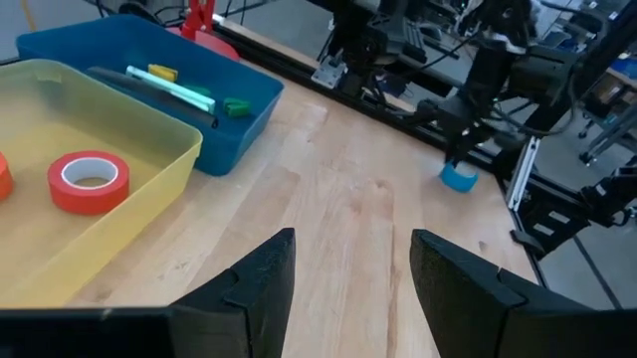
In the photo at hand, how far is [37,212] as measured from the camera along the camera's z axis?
0.271m

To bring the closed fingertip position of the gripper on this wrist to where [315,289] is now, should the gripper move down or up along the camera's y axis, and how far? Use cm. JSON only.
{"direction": "down", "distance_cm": 8.6}

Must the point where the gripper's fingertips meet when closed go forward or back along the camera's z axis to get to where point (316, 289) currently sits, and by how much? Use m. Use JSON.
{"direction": "forward", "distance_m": 0.207}

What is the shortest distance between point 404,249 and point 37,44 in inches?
18.95

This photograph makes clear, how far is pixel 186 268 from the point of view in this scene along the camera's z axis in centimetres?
28.4

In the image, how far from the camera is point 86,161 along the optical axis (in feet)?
0.979

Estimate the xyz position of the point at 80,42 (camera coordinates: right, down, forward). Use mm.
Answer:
(-302, -176, 400)

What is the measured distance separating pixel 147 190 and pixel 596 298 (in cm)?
258.5

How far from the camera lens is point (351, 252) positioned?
371 mm

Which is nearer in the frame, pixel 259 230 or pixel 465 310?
pixel 465 310

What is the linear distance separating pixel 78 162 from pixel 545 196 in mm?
806

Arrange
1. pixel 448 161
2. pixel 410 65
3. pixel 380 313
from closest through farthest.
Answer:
pixel 380 313, pixel 448 161, pixel 410 65

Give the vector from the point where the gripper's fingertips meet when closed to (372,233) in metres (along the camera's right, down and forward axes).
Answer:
(0.055, 0.045, 0.299)

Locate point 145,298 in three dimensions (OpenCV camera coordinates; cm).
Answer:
(-13.9, 9.2, 25.3)

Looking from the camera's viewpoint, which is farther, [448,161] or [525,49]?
[448,161]

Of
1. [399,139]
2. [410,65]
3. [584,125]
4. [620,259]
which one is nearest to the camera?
[399,139]

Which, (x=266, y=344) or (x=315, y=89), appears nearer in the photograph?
(x=266, y=344)

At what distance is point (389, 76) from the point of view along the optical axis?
2.889ft

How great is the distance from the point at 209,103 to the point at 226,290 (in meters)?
0.404

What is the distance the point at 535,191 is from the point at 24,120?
85.0 cm

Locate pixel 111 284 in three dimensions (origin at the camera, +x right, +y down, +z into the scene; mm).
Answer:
(-164, 81, 251)

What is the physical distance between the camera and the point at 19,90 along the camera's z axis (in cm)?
32.1

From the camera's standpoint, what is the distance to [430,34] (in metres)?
1.291

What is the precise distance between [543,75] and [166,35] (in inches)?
21.31

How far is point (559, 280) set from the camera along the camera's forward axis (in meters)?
1.949

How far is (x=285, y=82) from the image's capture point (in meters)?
0.650

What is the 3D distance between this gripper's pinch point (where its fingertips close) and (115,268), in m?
0.239
